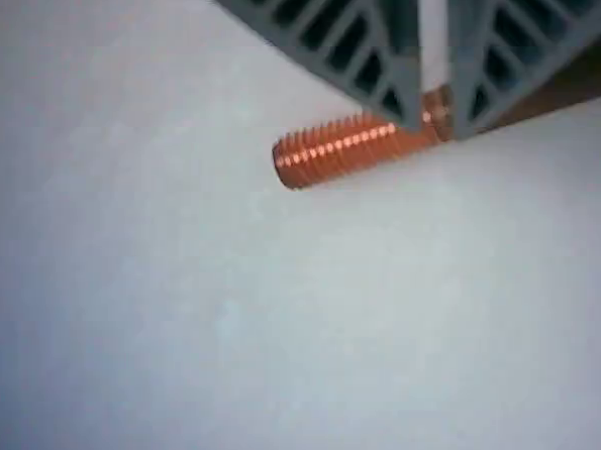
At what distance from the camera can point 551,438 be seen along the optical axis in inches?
5.83

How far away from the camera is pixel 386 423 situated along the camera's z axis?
0.15 m

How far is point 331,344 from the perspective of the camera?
0.16 m

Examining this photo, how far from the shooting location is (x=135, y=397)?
15.6cm

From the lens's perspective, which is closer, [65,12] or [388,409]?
[388,409]

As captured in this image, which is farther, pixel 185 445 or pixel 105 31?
pixel 105 31

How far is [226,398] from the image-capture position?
0.509ft

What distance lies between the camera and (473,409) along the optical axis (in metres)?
0.15

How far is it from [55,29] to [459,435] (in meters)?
0.24

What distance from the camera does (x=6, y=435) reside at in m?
0.15

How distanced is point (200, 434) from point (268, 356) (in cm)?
3.3

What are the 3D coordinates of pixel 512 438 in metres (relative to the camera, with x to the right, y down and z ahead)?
(0.068, 0.069, 0.148)

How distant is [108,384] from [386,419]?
95mm

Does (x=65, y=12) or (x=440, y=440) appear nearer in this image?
(x=440, y=440)

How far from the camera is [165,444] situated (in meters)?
0.15

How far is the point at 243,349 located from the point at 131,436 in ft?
0.15

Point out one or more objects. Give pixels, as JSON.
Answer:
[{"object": "copper bolt", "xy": [341, 148]}]

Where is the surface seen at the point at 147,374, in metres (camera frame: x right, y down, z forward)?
(-0.053, 0.052, 0.159)
